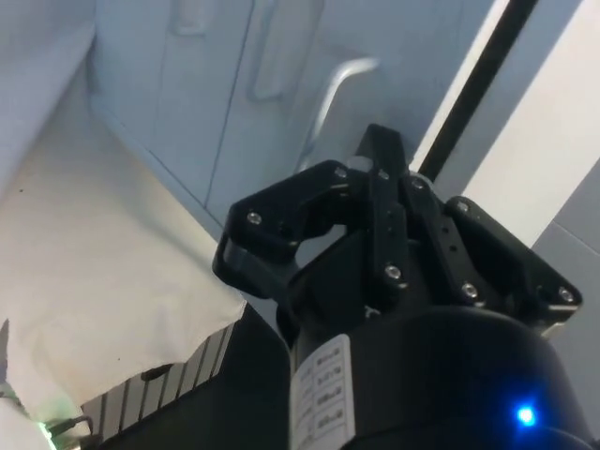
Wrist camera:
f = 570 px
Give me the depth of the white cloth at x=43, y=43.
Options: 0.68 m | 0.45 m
0.45 m
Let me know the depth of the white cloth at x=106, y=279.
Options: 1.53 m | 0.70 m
0.70 m
